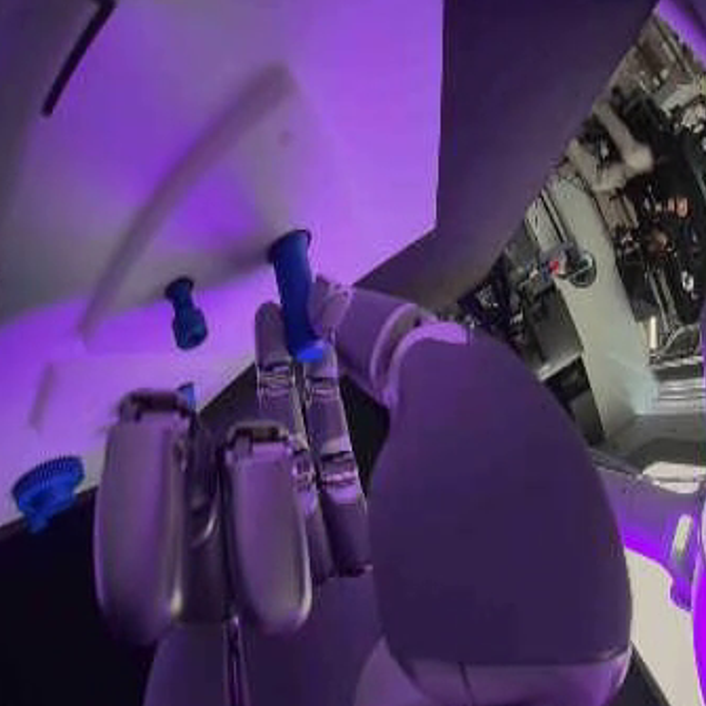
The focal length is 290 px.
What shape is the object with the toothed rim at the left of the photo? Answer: Round, like a gear
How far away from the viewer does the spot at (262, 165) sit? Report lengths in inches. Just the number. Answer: 3.3
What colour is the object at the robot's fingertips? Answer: Blue
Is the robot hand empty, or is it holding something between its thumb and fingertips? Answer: It is holding something between its thumb and fingertips.
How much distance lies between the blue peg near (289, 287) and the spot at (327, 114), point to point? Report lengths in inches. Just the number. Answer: 2.3
